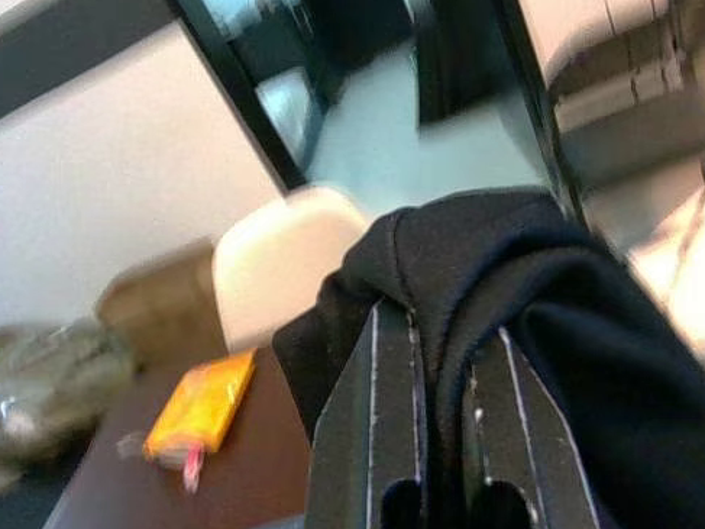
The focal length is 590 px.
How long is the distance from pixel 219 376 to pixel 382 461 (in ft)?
2.545

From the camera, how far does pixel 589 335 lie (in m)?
0.099

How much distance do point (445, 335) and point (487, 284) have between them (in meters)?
0.014

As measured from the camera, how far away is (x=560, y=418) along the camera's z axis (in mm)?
72

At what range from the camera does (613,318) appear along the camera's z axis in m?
0.104

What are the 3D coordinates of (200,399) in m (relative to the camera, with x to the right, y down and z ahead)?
(-0.196, 0.174, 0.786)

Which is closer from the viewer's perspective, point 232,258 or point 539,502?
point 539,502

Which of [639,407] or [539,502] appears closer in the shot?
[539,502]

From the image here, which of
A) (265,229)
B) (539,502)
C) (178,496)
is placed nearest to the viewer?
(539,502)

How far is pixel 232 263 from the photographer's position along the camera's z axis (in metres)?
0.947

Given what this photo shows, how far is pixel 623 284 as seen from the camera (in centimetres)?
10.4

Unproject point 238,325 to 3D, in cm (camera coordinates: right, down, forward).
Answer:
(-18.1, 9.6, 95.8)

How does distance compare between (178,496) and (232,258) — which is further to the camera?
(232,258)

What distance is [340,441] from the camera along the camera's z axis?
0.071 metres

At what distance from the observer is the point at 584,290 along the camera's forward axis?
0.103 m

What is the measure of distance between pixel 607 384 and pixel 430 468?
43mm

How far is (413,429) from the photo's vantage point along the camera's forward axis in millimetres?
70

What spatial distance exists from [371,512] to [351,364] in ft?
0.073

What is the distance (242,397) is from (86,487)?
0.763 ft

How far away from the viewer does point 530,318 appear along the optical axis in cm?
9.4

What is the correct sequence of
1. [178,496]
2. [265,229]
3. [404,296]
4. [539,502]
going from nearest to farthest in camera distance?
[539,502]
[404,296]
[178,496]
[265,229]

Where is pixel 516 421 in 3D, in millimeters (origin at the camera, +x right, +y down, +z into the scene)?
(20, 19, 71)

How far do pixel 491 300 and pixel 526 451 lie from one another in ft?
0.083
